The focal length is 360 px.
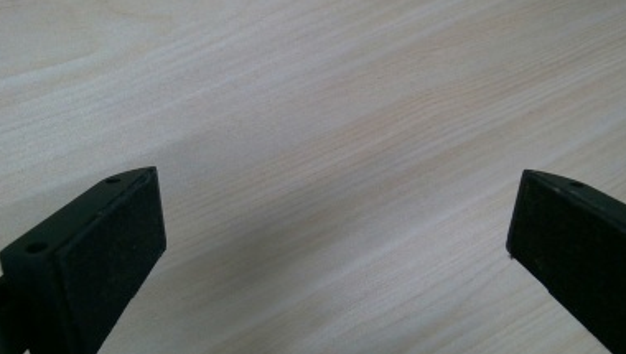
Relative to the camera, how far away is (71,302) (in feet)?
0.20

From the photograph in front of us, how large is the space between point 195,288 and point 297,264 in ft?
0.13

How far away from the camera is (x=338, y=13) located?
168 millimetres

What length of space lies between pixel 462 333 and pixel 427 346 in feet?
0.06

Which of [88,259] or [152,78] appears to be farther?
[152,78]

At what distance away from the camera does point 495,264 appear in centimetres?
16.4

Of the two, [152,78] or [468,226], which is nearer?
[152,78]

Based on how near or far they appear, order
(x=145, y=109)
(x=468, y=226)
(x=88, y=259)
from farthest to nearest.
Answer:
1. (x=468, y=226)
2. (x=145, y=109)
3. (x=88, y=259)

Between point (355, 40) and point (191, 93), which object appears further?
point (355, 40)

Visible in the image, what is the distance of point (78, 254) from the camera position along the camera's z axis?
0.202 feet

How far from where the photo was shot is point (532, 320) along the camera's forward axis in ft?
0.54

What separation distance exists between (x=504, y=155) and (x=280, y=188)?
4.40 inches

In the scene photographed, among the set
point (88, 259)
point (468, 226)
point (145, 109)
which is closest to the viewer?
point (88, 259)

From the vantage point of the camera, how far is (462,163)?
16.9 cm

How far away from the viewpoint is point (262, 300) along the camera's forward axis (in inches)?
5.49

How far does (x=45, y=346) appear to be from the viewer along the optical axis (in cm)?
6.1

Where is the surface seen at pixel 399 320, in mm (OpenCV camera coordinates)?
(37, 61, 150)

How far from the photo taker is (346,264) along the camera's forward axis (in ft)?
0.49

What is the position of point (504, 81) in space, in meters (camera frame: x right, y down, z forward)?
(0.098, -0.049, 0.183)

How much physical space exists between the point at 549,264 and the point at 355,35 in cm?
12.8

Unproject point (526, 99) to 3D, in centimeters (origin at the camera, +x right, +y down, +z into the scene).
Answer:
(11.0, -4.0, 18.4)

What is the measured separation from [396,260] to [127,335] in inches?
4.27

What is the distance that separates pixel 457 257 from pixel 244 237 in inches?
3.73
